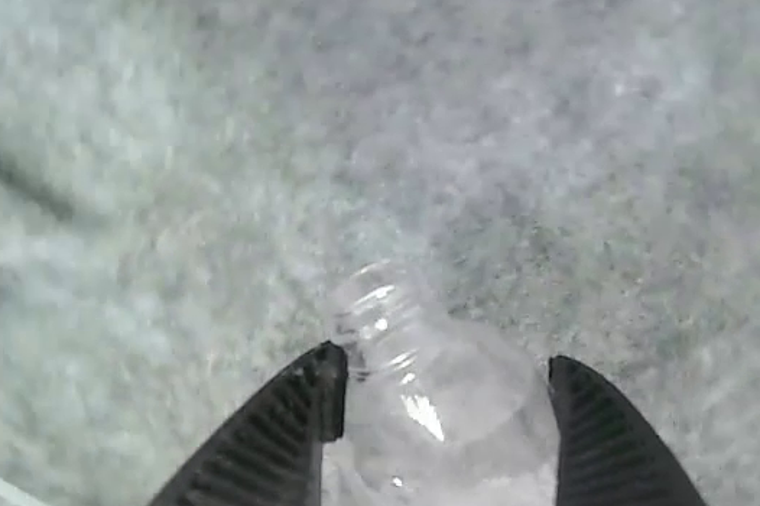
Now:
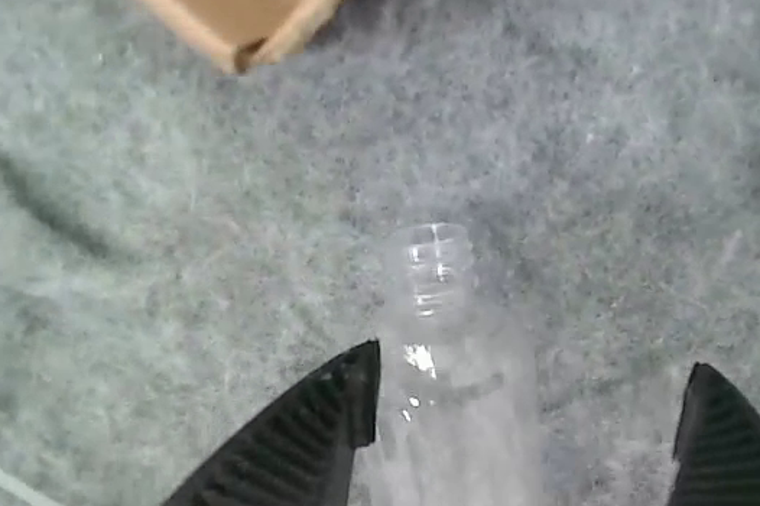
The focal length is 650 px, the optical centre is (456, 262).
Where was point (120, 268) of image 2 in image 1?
[89, 233]
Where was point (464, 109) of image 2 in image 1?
[477, 54]
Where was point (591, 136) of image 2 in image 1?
[621, 88]
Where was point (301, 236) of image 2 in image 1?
[290, 199]
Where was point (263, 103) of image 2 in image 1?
[248, 43]
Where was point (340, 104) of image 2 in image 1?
[335, 46]
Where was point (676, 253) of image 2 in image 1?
[712, 223]
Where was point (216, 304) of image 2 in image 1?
[196, 276]
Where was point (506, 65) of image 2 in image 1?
[527, 3]
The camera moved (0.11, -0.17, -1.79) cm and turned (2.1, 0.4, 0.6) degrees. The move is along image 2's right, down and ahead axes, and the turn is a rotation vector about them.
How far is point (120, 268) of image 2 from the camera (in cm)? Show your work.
In image 1: (89, 233)
Lens distortion: small
Corrected for the turn = (89, 233) rotated by (-2.1, -0.4, -0.6) degrees = (83, 261)
Disparity in x = 83 - 120 = -37 px
Pixels from centre = 83 - 456 = -373 px
Depth = (focal length × move right - pixels from centre × move ahead) / disparity = (650 × 0.11 - (-373) × (-1.79)) / (-37) = (71.5 - 667.67) / (-37) = -596.17 / (-37) = 16.1 cm
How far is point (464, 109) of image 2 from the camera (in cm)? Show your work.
In image 1: (477, 54)
Lens distortion: small
Corrected for the turn = (477, 54) rotated by (-2.1, -0.4, -0.6) degrees = (470, 80)
Disparity in y = 80 - 109 = -29 px
Pixels from centre = 80 - 262 = -182 px
Depth = (focal length × move down - pixels from centre × move ahead) / disparity = (650 × (-0.17) - (-182) × (-1.79)) / (-29) = (-110.5 - 325.78) / (-29) = -436.28 / (-29) = 15.0 cm
